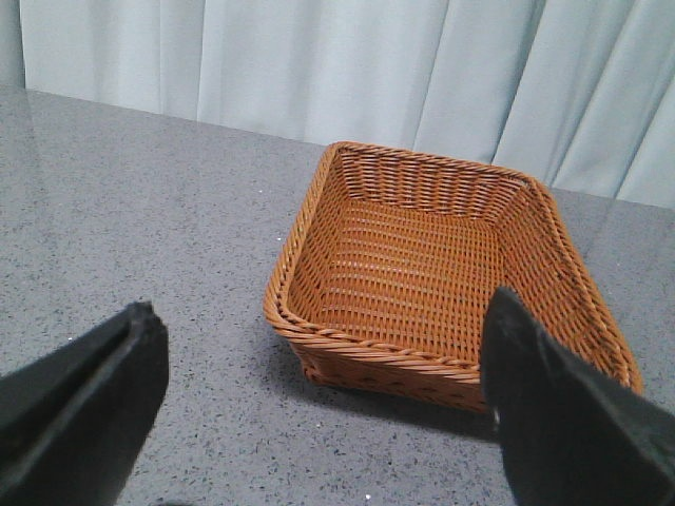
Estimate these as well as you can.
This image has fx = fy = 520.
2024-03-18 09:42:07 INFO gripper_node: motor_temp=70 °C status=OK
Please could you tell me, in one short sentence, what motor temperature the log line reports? The log line reports a motor temperature of 70 °C.
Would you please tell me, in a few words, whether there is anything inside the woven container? No, it looks empty.
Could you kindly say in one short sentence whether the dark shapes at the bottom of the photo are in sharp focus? The dark shapes at the bottom are blurry and out of focus.
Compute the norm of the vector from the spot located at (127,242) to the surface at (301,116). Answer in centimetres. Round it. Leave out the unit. 35
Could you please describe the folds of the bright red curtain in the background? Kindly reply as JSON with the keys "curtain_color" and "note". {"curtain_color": "white", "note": "The curtain-like backdrop is white rather than bright red, and it hangs in vertical folds."}
